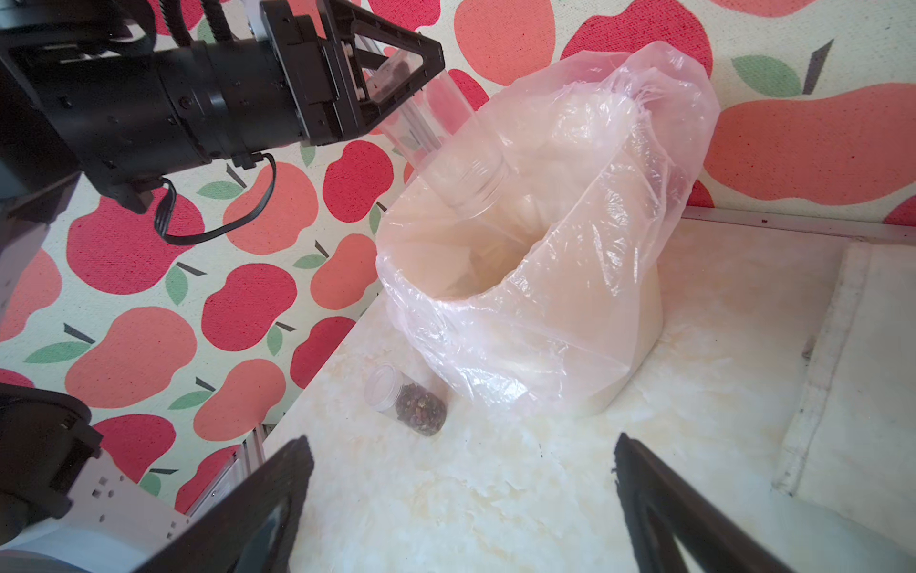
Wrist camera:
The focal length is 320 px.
(1) What is the separation between the fingertips and the white bin at pixel (635, 307)?
a. 140 mm
b. 285 mm
c. 69 mm
Solution: a.
(2) How far forward of the tool tip is the dried flower tea at pixel (421, 410), along the tool axis?
a. 502 mm
b. 67 mm
c. 132 mm
d. 257 mm
Solution: d.
(3) What is the lateral distance, with direction, from the gripper tips to the dried flower tea at pixel (421, 410)?
a. left by 57 mm
b. right by 57 mm
Solution: a.
